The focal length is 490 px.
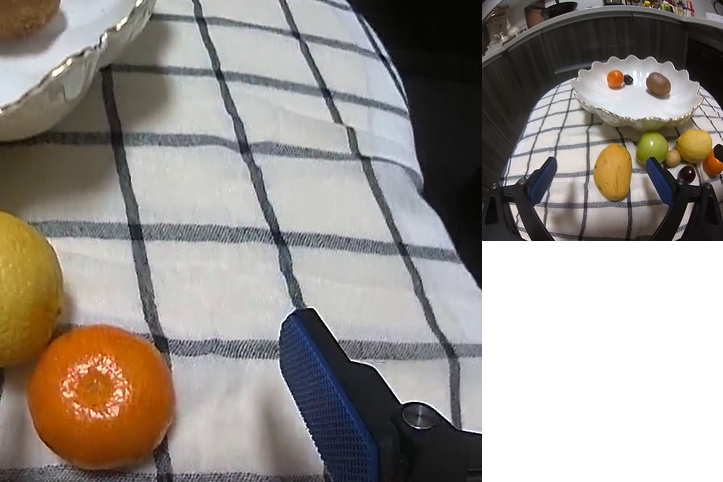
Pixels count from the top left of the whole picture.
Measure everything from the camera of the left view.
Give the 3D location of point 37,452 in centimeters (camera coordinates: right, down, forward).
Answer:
(-6.5, 7.5, 14.9)

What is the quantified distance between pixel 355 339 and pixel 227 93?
0.143 metres

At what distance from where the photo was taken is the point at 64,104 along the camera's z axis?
0.171 meters

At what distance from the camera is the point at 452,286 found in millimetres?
223

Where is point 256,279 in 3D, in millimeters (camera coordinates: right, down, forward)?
(7, 16, 202)

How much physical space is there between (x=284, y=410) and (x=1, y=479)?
103 mm

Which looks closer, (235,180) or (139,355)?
(139,355)

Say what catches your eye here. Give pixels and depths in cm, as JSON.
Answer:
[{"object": "checked cloth", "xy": [262, 193], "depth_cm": 22.6}, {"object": "orange", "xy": [102, 395], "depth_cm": 13.4}]

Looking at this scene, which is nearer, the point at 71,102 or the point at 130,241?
the point at 71,102

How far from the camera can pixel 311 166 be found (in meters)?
0.241

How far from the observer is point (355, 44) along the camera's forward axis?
1.014ft

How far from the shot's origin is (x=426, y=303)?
215 millimetres

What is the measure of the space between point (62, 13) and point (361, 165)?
0.190 metres

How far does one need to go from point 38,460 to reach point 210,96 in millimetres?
193

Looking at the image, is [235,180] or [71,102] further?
[235,180]

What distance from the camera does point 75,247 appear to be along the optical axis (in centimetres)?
19.2

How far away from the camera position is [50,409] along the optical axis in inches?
5.23

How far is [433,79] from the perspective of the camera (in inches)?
23.98
